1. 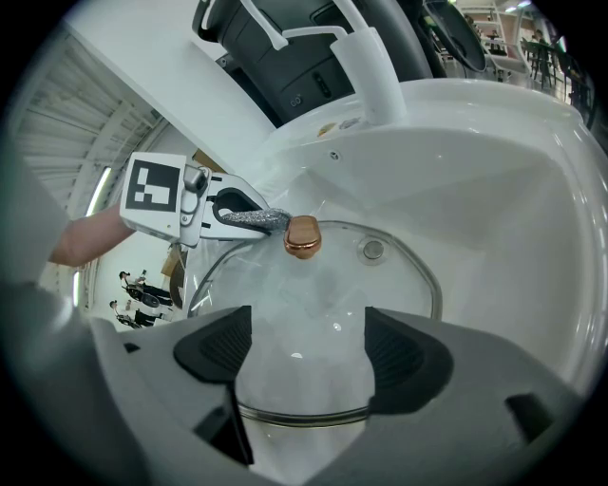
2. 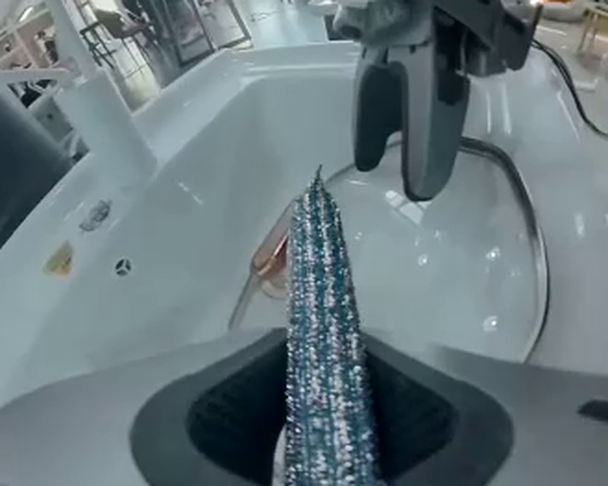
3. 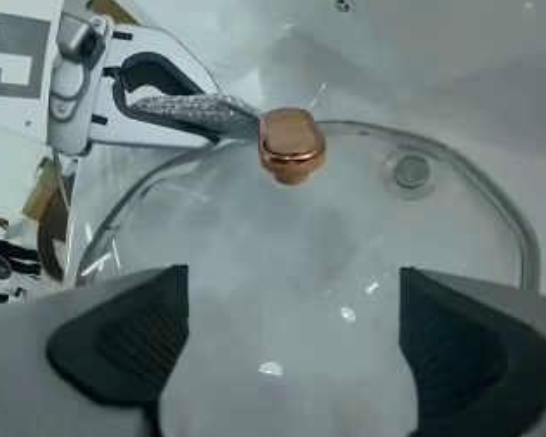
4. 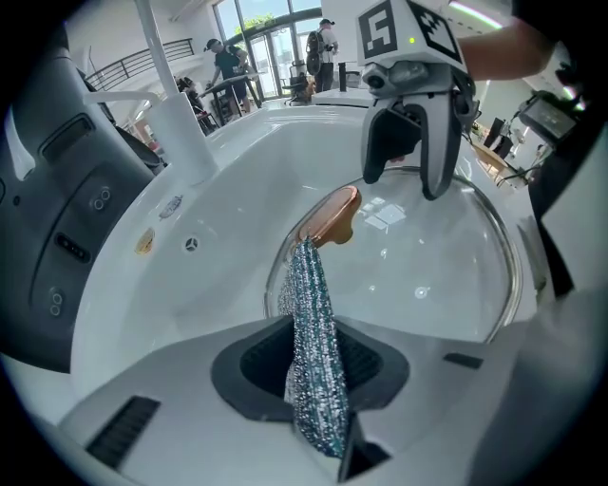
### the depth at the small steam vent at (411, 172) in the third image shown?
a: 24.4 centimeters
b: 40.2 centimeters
a

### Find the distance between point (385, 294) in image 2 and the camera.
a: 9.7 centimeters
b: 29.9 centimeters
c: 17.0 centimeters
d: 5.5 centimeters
b

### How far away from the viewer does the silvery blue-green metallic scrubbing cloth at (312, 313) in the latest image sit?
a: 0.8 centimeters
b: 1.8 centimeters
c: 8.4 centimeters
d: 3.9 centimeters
c

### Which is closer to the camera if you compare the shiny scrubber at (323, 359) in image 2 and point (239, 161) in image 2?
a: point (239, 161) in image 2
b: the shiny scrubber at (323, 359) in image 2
b

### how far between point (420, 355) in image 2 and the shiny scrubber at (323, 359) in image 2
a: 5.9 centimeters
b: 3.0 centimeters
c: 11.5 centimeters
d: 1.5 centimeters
b

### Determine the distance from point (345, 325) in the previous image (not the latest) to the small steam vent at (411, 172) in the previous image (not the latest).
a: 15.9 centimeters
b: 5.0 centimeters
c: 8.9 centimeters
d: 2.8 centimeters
a

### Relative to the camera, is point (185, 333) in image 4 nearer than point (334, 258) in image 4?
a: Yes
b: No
a

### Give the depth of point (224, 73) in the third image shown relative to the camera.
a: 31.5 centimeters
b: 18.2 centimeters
a

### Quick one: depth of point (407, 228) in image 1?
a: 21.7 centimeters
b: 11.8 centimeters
a

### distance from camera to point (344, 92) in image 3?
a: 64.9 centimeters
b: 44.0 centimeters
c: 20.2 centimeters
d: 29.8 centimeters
d

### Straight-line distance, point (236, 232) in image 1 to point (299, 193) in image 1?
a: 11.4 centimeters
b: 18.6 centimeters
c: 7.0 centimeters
b

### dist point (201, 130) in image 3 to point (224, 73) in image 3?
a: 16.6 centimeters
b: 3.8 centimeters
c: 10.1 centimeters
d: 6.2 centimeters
a

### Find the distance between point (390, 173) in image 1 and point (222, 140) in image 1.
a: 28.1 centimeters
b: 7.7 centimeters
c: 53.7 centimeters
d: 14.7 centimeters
c

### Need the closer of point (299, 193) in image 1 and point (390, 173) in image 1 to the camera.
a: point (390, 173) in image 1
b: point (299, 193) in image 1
a

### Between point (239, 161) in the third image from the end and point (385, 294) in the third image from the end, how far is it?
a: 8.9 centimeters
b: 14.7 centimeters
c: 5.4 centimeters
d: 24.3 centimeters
d

